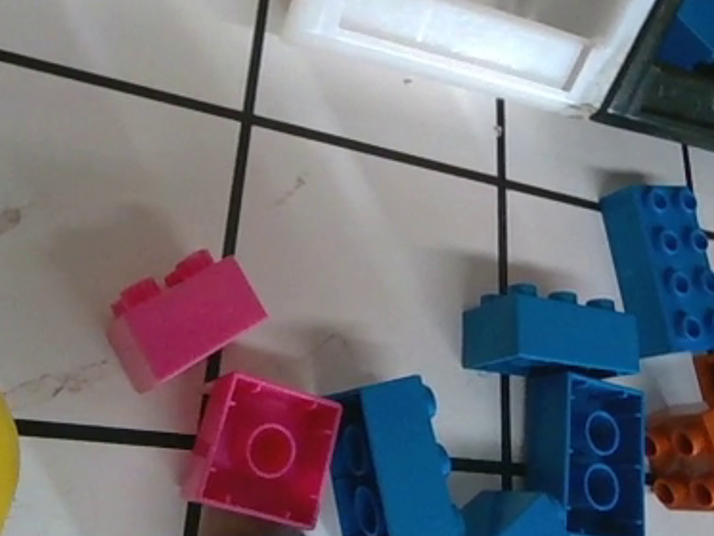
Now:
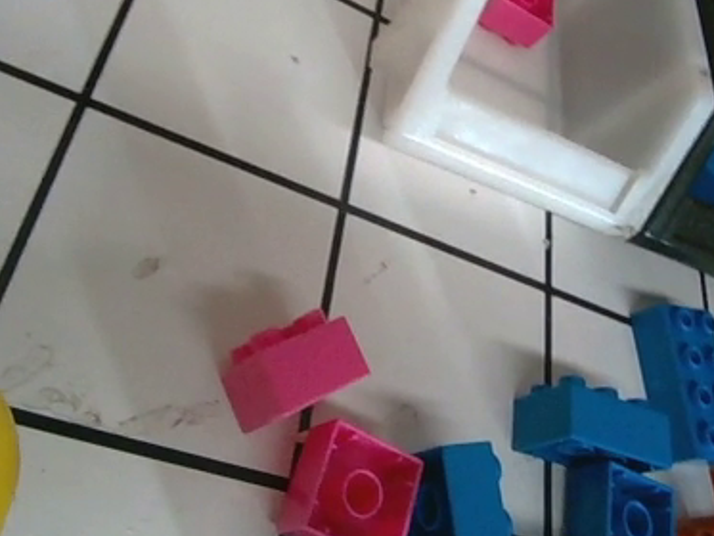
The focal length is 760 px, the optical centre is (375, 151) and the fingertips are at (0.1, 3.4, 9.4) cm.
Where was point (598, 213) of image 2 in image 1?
[549, 93]
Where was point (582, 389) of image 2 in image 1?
[533, 299]
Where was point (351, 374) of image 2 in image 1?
[247, 320]
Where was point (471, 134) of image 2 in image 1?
[385, 19]
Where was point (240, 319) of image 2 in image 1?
[126, 264]
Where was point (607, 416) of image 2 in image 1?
[562, 326]
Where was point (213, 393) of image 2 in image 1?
[98, 353]
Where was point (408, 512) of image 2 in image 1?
[326, 463]
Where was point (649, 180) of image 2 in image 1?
[607, 49]
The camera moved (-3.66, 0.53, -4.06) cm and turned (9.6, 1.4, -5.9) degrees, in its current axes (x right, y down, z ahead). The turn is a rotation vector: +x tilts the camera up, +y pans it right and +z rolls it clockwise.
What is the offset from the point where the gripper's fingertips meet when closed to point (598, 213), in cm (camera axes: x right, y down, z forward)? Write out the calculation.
Same point in image 1: (549, 93)
Lens distortion: small
Corrected for the turn = (549, 93) rotated by (-9.6, -1.4, 5.9) degrees = (529, 238)
Shift in x = 529 − 598 = -69 px
Pixels from centre = 529 − 375 = 154 px
Depth = (focal length × move right − pixels from centre × move ahead) ÷ shift = (760 × (-3.66) − 154 × (-4.06)) ÷ (-69) = (-2781.6 − (-625.24)) ÷ (-69) = -2156.36 ÷ (-69) = 31.3 cm
Right of the camera = (x − centre x) × depth ÷ focal length = (598 − 375) × 31.3 ÷ 760 = 9.2 cm
Down from the camera = (y − centre y) × depth ÷ focal length = (213 − 151) × 31.3 ÷ 760 = 2.6 cm
Offset = (right, down, depth) − fingertips = (9.2, 2.6, 31.3) − (0.1, 3.4, 9.4) = (9.1, -0.8, 21.9) cm
Would the fingertips close on that exact spot? no
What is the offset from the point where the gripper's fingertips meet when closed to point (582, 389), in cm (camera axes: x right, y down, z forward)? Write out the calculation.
Same point in image 1: (533, 299)
Lens distortion: small
Corrected for the turn = (533, 299) rotated by (-9.6, -1.4, 5.9) degrees = (498, 451)
Shift in x = 498 − 582 = -84 px
Pixels from centre = 498 − 375 = 123 px
Depth = (focal length × move right − pixels from centre × move ahead) ÷ shift = (760 × (-3.66) − 123 × (-4.06)) ÷ (-84) = (-2781.6 − (-499.38)) ÷ (-84) = -2282.22 ÷ (-84) = 27.2 cm
Right of the camera = (x − centre x) × depth ÷ focal length = (582 − 375) × 27.2 ÷ 760 = 7.4 cm
Down from the camera = (y − centre y) × depth ÷ focal length = (389 − 151) × 27.2 ÷ 760 = 8.5 cm
Offset = (right, down, depth) − fingertips = (7.4, 8.5, 27.2) − (0.1, 3.4, 9.4) = (7.3, 5.1, 17.8) cm
Would the fingertips close on that exact spot? no
